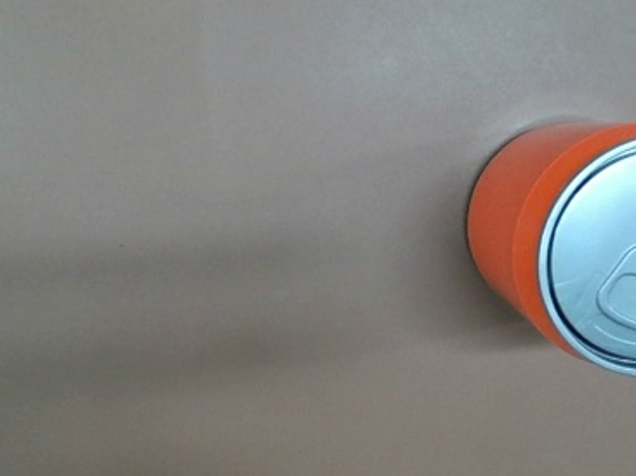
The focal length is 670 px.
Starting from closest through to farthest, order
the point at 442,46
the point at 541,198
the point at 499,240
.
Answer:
the point at 541,198 → the point at 499,240 → the point at 442,46

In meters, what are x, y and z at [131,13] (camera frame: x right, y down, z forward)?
(-0.171, -0.205, 0.627)

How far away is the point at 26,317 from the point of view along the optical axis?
679 mm

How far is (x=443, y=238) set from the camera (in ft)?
2.145

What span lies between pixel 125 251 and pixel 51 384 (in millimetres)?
166

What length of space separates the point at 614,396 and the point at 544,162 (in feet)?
1.024

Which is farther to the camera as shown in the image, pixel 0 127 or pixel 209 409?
pixel 209 409

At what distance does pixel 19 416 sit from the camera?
2.286 ft

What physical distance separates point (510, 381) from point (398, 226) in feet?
0.649

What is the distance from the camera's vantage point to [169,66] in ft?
2.081

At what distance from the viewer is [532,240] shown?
46.5 centimetres

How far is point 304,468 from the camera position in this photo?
0.700 m

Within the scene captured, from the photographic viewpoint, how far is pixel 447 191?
2.119ft

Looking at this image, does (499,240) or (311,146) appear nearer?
(499,240)

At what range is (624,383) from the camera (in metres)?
0.673

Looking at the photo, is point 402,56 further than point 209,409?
No

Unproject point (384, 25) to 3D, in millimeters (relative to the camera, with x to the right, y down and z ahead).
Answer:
(61, -194, 622)

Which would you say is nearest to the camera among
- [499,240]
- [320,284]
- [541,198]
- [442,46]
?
[541,198]

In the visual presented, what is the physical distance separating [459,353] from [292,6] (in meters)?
0.371

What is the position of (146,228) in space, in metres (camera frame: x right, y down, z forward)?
(-0.167, -0.009, 0.661)

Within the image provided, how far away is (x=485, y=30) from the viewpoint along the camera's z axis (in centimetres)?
62.0

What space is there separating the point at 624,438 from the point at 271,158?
18.22 inches

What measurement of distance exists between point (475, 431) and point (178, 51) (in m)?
0.478
